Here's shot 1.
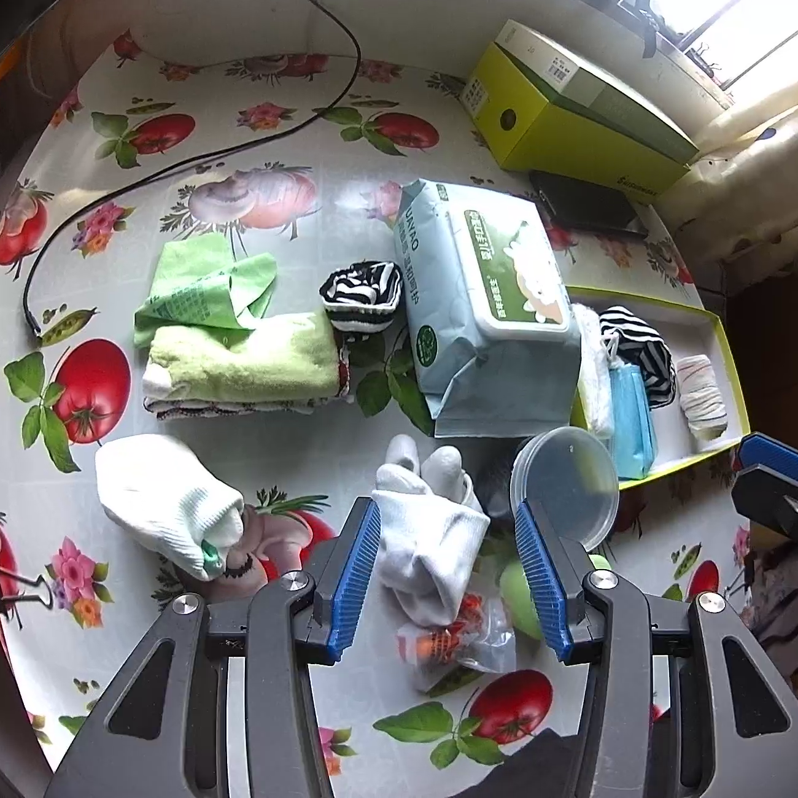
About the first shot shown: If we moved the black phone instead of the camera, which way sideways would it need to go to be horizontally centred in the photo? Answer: Left.
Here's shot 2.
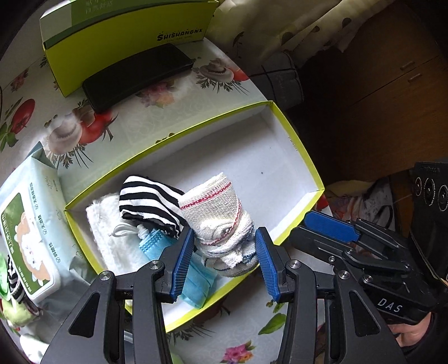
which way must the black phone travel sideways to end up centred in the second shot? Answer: Right.
